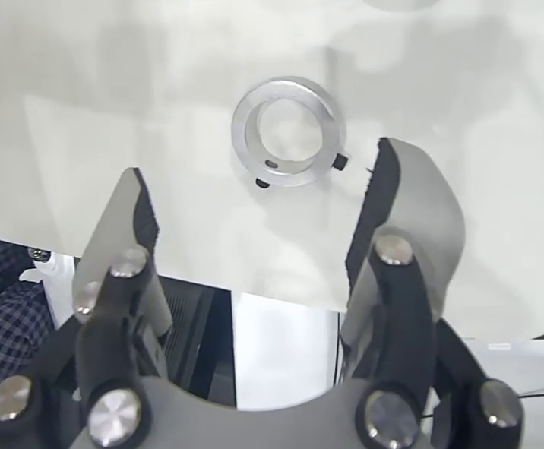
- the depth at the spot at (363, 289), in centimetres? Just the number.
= 8.7
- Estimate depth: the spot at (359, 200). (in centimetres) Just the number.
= 17.7
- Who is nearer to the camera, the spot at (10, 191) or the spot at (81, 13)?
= spot at (81, 13)
